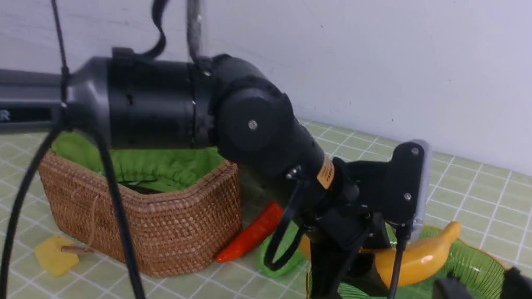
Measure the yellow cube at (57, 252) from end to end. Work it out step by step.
Physical size ≈ 5.2 cm
Opposite edges: (47, 239), (70, 269)
Size in the image = √((70 − 47)² + (269 − 239)²) = 38 px
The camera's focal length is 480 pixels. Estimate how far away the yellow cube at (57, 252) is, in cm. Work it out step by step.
Distance from the camera = focal length × physical size ÷ size in the image = 480 × 5.2 ÷ 38 = 65.7 cm
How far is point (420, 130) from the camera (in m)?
0.86
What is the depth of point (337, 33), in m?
0.84
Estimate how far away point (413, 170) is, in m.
0.38
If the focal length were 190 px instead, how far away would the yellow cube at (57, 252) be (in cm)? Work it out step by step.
Distance from the camera = focal length × physical size ÷ size in the image = 190 × 5.2 ÷ 38 = 26.0 cm
